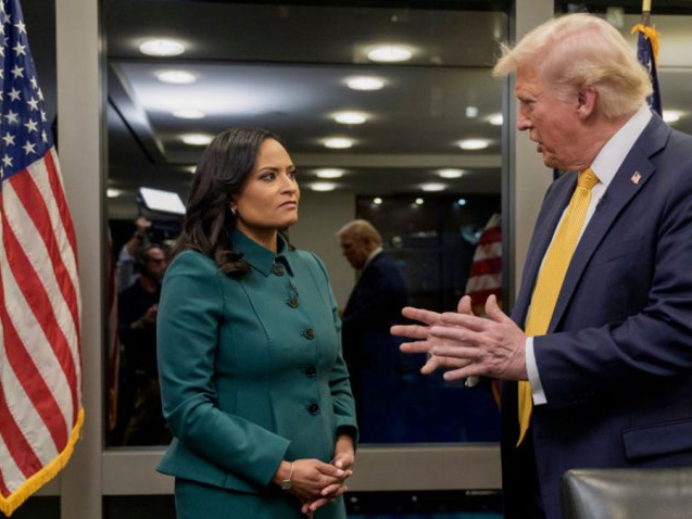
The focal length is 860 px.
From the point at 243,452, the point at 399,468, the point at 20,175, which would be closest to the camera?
the point at 243,452

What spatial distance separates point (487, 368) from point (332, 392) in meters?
0.62

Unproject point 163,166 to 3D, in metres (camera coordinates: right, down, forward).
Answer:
(-0.67, -0.34, 3.13)

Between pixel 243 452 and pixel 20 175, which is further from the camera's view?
pixel 20 175

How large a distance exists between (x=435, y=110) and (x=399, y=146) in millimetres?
199

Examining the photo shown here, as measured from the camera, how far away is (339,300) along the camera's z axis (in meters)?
3.29

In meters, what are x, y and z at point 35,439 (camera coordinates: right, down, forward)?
(-0.92, 0.53, 2.50)

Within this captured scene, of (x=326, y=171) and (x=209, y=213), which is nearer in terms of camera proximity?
(x=209, y=213)

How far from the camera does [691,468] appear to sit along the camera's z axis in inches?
48.3

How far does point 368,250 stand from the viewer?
326 centimetres

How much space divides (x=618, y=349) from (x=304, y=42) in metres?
2.08

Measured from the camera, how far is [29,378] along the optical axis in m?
2.49

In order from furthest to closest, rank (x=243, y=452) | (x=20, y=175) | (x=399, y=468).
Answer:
(x=399, y=468), (x=20, y=175), (x=243, y=452)

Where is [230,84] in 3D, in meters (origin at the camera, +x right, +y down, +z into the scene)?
(-0.43, -0.66, 3.20)

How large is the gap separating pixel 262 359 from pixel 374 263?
149 cm

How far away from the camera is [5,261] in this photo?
249 cm

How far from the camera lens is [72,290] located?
262 centimetres

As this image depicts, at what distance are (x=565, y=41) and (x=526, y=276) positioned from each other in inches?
20.3

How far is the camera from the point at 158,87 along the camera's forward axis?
3168 mm

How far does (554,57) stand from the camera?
1.72 metres

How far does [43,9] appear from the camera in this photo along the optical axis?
3012 mm

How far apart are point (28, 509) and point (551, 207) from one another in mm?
2182
